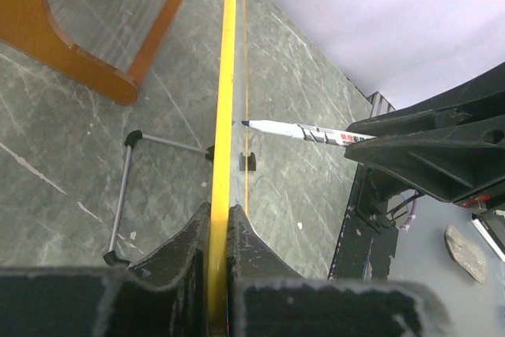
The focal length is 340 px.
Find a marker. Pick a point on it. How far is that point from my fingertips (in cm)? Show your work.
Where the fingertips would meet: pixel (222, 210), depth ≈ 14.9 cm
Marker: pixel (301, 132), depth ≈ 22.3 cm
Ahead = object depth − fingertip depth = 22.3 − 14.9 = 7.4 cm
Right of the fingertips ≈ 4.8 cm
Down from the fingertips ≈ -4.2 cm
Distance = √(ahead² + right² + down²) = √(7.4² + 4.8² + (-4.2)²) = 9.8 cm
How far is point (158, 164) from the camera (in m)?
0.400
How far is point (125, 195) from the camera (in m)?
0.361
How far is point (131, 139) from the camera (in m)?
0.389
